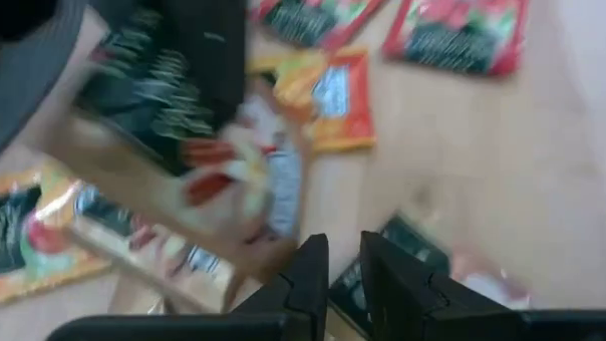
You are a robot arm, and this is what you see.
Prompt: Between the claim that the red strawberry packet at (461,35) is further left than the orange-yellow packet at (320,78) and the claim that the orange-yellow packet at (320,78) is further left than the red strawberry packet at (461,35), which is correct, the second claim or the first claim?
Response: The second claim

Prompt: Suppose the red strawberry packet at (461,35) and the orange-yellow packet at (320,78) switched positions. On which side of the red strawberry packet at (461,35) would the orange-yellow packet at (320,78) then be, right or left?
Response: Right

